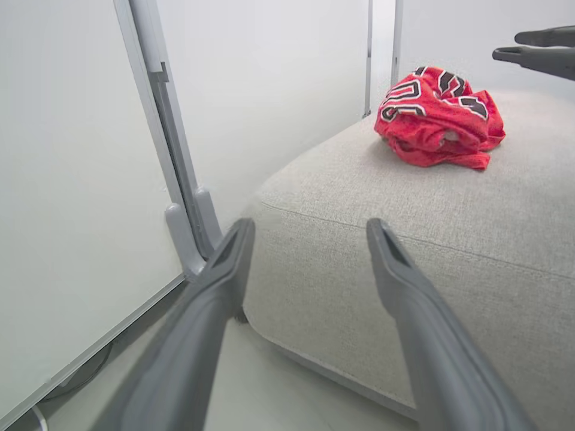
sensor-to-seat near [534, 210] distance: 252 millimeters
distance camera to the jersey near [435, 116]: 310 millimeters
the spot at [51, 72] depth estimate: 403 millimeters
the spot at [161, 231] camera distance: 610 millimeters
